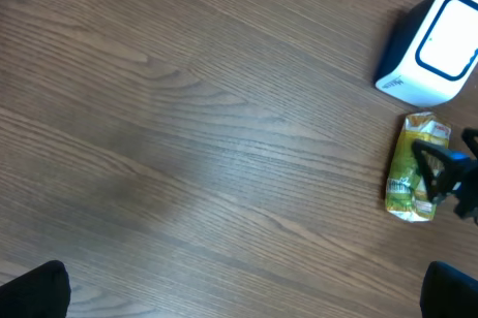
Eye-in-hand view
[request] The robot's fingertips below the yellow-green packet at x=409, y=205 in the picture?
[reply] Yes.
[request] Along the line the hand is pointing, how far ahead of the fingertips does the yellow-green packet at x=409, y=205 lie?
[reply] About 295 millimeters.
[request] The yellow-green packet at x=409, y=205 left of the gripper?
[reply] No
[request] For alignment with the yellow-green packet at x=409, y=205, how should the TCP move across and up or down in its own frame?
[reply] Right: 219 millimeters, down: 170 millimeters.
